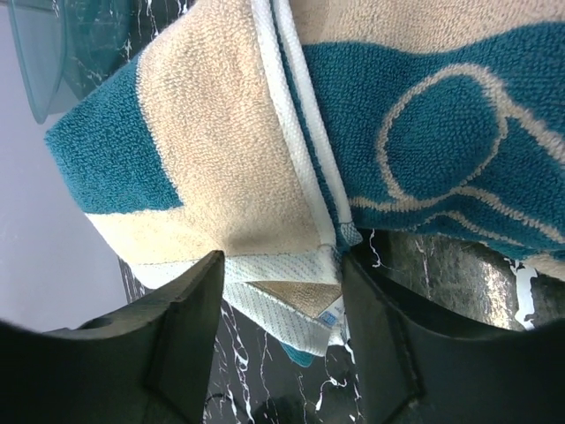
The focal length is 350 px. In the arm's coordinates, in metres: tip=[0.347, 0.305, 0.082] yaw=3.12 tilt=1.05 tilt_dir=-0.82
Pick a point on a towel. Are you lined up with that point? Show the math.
Towel: at (275, 127)
Going straight down, the gripper lands at: (281, 260)
Error right in the image: about 0.021 m
Error up in the image: about 0.054 m
Image right, in the arm's axes = (cos(yaw), sin(yaw)) = (cos(3.12), sin(3.12)) = (-1.000, 0.022)
Image up, in the arm's axes = (-sin(yaw), cos(yaw)) = (-0.022, -1.000)
Move = error right * image right + error up * image up = 0.021 * (-1.000, 0.022) + 0.054 * (-0.022, -1.000) = (-0.022, -0.054) m
Goal = tip + move = (0.347, 0.305) + (-0.022, -0.054) = (0.325, 0.251) m
Distance to move = sqrt((-0.022)^2 + (-0.054)^2) = 0.058 m
Lined up (within 0.02 m)? 0.058 >= 0.02, so no
